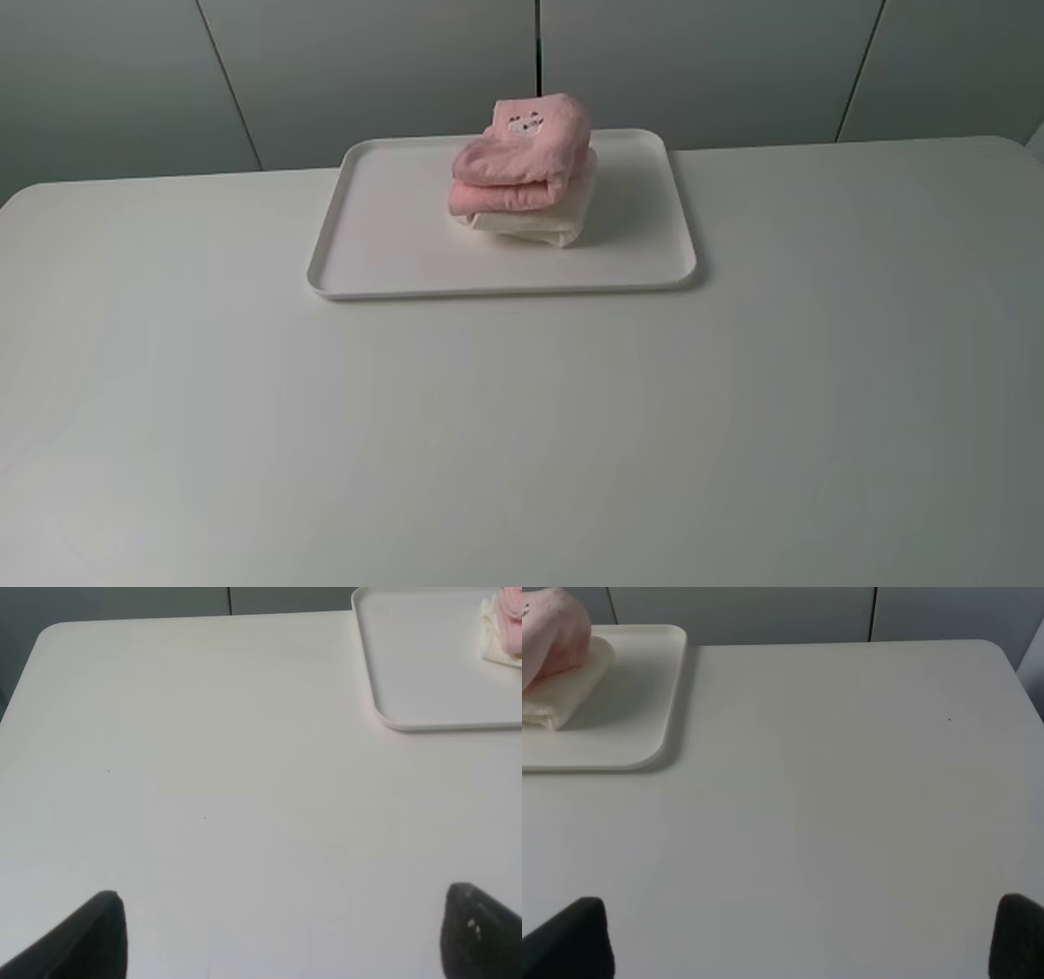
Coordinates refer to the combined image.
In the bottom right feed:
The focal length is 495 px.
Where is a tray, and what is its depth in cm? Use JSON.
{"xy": [637, 718], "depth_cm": 54.3}
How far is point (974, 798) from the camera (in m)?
0.47
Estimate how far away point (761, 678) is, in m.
0.59
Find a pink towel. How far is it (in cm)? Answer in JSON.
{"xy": [555, 632], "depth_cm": 47.9}
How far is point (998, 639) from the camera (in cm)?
74.3
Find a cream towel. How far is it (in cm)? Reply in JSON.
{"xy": [563, 694], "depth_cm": 51.8}
